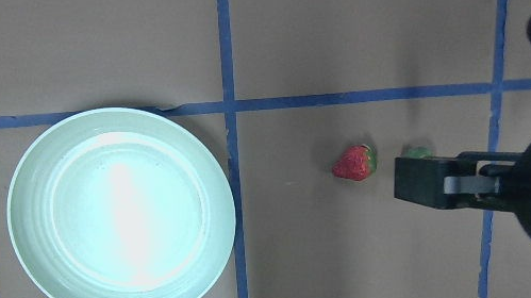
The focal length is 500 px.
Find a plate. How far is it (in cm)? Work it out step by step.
Position in the image: (122, 209)
Endpoints: (7, 216), (234, 216)
Apparent size = 234 - 7 = 227 px
Real size: about 19.7 cm
Depth = focal length * real size / apparent size = 500 * 19.7 / 227 = 43.4 cm
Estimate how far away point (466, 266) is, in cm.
48.8
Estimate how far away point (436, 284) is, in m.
0.491
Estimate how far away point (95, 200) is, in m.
0.447
